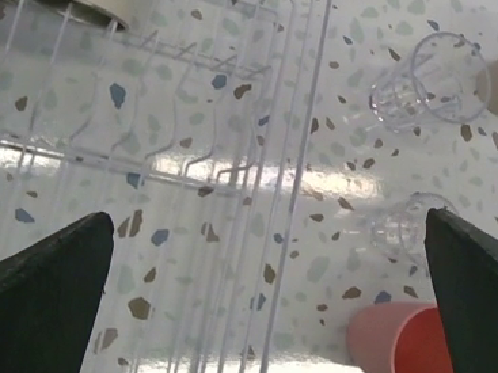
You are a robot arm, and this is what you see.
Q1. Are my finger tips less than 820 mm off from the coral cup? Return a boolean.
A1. True

